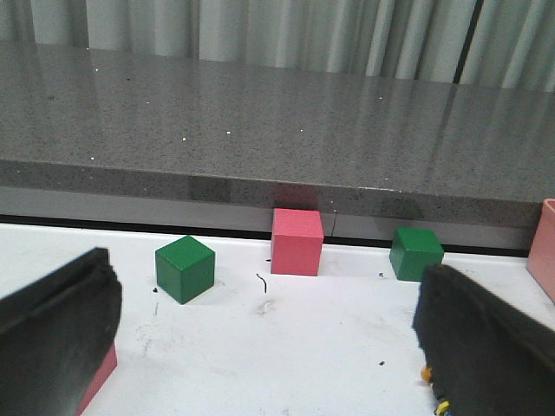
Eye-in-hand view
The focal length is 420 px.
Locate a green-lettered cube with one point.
No green-lettered cube in view, so I can't say.
Give a pixel on a green cube, and its distance along the optical axis in metres.
(416,253), 0.52 m
Give me the range from the camera to the surface at (4,262). (in metres) Round it.
Roughly 0.50 m.
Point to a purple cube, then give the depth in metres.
This photo doesn't show any purple cube.
Point to a pink cube.
(296,241)
Let me check the distance from the surface at (138,137) to the surface at (149,123). (in metres) Round it.
Roughly 0.06 m.
